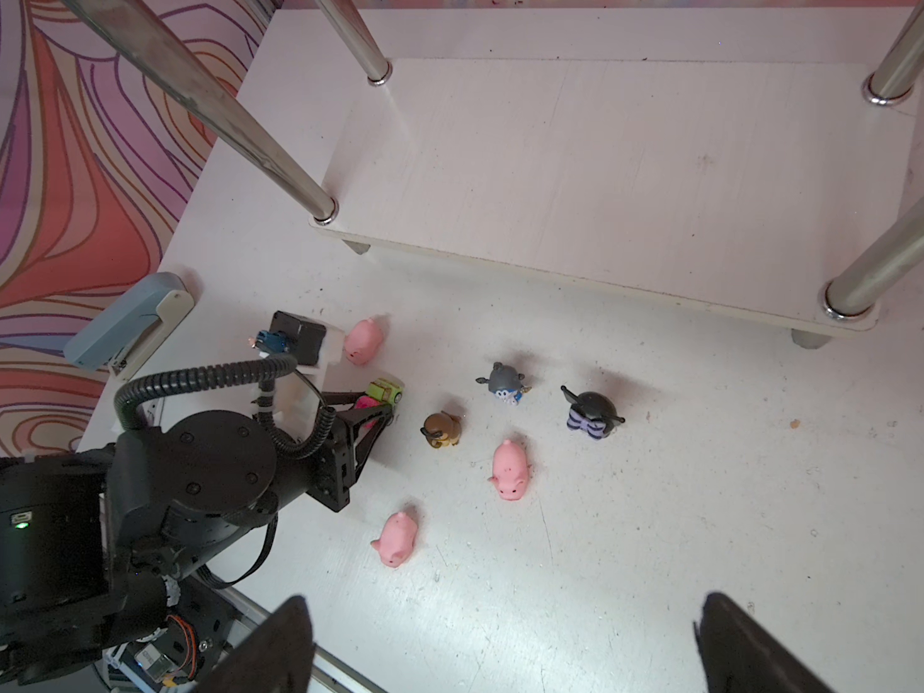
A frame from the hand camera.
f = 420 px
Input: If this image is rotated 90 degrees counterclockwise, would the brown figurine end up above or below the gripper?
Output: below
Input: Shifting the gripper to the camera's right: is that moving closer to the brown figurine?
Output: no
